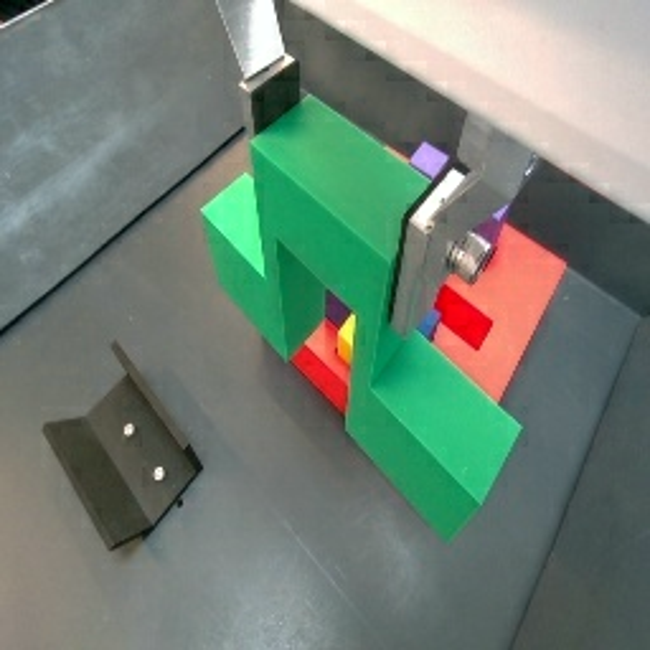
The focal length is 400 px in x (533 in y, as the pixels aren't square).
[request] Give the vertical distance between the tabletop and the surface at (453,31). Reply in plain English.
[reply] It's 33.7 centimeters up.
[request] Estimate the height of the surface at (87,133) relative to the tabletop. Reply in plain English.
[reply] Its height is 7.1 centimeters.
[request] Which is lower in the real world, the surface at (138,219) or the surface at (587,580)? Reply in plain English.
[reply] The surface at (138,219) is lower.
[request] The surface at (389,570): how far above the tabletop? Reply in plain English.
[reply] Its height is 0.0 centimeters.
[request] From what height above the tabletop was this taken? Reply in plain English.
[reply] It's 37.2 centimeters up.
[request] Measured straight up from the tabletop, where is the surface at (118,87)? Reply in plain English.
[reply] Its height is 8.4 centimeters.
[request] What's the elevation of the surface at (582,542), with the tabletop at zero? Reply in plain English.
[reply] Its height is 2.4 centimeters.
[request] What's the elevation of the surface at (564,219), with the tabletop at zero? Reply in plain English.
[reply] It's 4.2 centimeters up.
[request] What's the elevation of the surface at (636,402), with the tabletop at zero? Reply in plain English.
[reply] It's 2.5 centimeters up.
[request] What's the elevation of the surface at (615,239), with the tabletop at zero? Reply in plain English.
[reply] Its height is 5.1 centimeters.
